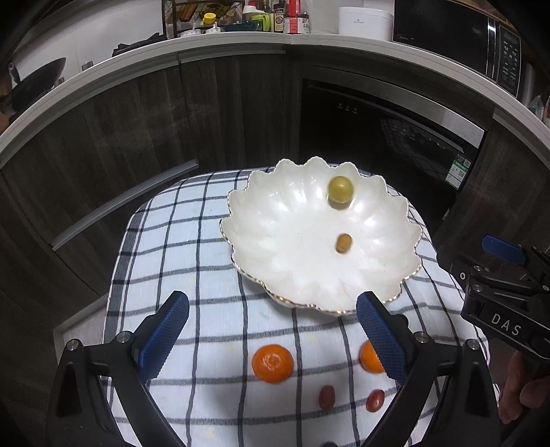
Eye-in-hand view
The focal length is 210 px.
Along the camera's viewing axis, the surface at (189, 272) is 28.9cm out.
By my estimate, the surface at (353, 88) is 46.2cm from the camera.
The distance from the camera to the surface at (351, 86) is 46.2cm.
